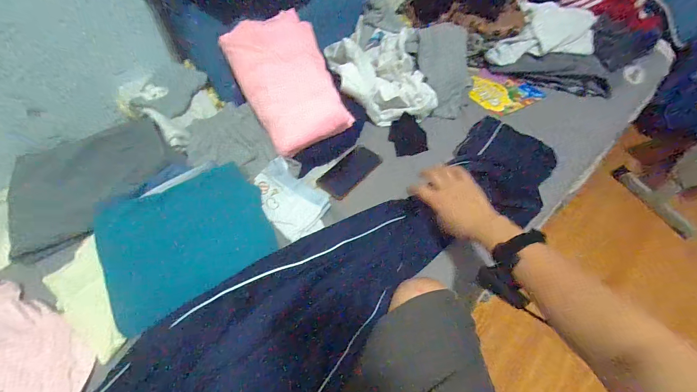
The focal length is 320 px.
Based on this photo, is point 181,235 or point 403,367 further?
point 181,235

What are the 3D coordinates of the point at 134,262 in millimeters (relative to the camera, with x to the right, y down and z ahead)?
(-356, 110, 533)

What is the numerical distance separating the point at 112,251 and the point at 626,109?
1494 millimetres

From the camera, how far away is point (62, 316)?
49.9 cm

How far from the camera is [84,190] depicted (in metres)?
0.65

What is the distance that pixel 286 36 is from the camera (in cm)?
68.8

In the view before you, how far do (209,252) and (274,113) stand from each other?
307mm

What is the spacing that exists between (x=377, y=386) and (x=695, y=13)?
1.55 meters

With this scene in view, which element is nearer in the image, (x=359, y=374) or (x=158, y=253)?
(x=359, y=374)

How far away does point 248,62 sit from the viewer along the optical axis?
2.210 ft

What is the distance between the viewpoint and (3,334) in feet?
1.49

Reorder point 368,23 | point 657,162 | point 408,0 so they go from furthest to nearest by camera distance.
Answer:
point 657,162, point 408,0, point 368,23

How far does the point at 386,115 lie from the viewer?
2.634 ft

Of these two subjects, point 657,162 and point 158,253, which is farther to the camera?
point 657,162

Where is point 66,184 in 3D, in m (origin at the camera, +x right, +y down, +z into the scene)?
(-0.570, -0.023, 0.648)

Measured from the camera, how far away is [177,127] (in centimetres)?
71.6

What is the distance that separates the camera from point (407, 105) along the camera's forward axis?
0.77m

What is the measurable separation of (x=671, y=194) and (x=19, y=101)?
1995 millimetres

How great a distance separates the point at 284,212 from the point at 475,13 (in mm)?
858

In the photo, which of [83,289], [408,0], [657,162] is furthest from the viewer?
[657,162]

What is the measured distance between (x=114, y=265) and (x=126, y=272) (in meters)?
0.02

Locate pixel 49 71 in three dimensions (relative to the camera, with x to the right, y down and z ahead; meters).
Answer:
(-0.628, -0.261, 0.674)

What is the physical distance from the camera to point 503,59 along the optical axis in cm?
96.6
